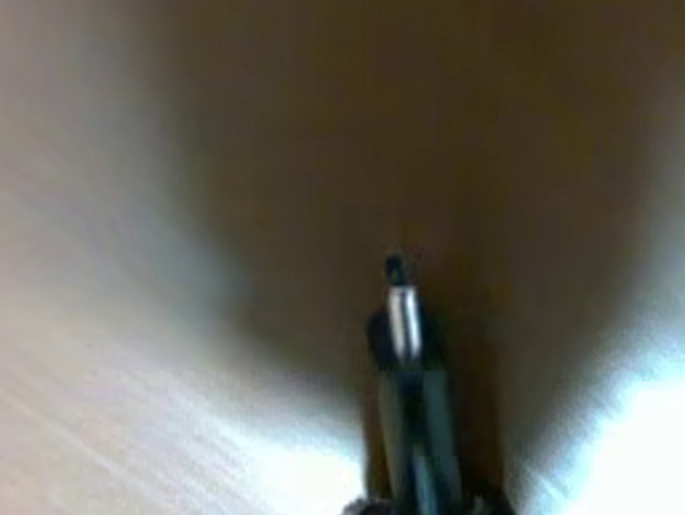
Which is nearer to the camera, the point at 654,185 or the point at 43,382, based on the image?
the point at 654,185

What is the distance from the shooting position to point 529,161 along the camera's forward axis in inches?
2.85

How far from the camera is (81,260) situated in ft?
0.283

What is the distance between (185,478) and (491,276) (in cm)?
4.3

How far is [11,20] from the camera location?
0.075 meters

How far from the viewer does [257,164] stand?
0.254ft

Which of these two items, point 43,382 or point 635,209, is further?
point 43,382

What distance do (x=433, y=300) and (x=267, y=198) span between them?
1.8 centimetres

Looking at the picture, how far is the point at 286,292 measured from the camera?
0.083 meters

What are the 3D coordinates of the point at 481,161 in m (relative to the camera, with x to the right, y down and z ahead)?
(0.012, -0.008, 0.073)

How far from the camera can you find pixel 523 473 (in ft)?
0.293

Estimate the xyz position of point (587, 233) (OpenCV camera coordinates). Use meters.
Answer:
(0.022, -0.002, 0.074)

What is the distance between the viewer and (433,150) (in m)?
0.074

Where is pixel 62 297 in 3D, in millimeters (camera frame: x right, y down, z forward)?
(-28, 4, 89)

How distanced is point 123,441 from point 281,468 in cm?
1.8

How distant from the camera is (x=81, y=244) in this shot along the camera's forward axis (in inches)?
3.35

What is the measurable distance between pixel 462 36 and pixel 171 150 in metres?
0.028

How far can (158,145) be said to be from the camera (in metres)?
0.078
